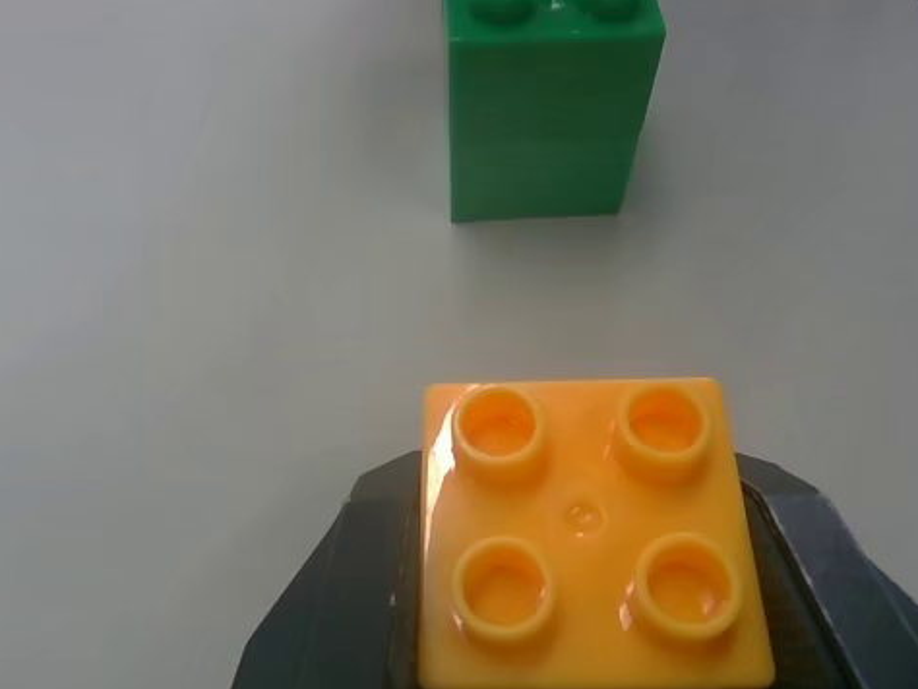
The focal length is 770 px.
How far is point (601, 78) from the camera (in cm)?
10.9
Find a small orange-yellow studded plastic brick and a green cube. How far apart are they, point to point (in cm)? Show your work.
Small orange-yellow studded plastic brick: pixel (593, 606), depth ≈ 7.1 cm
Green cube: pixel (554, 47), depth ≈ 10.4 cm
Offset across the image ≈ 6.8 cm
Depth offset = 10.4 − 7.1 = 3.3 cm
Total distance = √(offset across the image² + depth offset²) = √(6.8² + 3.3²) = 7.6 cm
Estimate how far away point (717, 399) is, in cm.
8.2
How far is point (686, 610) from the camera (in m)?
0.070
